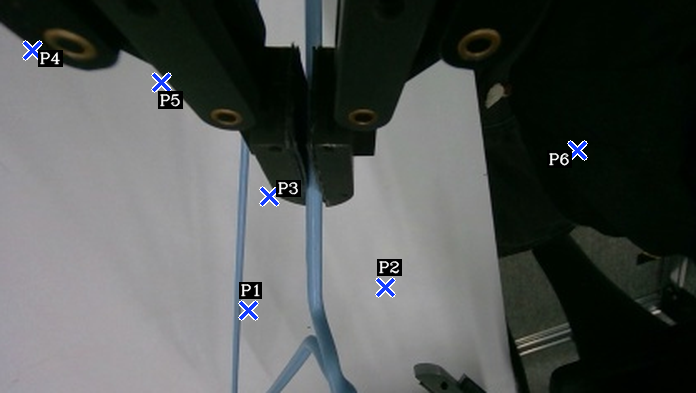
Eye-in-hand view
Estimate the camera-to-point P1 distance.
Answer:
about 285 millimetres
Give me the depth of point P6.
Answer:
about 264 millimetres
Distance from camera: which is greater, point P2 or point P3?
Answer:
point P2
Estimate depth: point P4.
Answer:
about 192 millimetres
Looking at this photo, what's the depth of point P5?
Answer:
about 207 millimetres
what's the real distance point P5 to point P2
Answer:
about 213 millimetres
